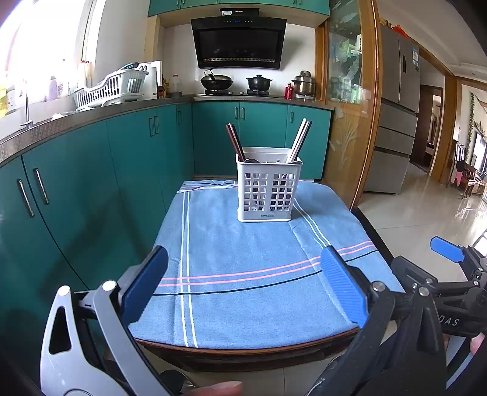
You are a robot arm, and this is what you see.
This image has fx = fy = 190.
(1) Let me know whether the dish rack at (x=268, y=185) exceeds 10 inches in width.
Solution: No
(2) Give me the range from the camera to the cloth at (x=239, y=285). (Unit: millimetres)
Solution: Approximately 300 millimetres
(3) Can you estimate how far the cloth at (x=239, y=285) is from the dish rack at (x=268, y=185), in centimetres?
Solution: Approximately 21.9 centimetres
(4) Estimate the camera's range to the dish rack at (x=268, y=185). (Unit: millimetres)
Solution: Approximately 411 millimetres
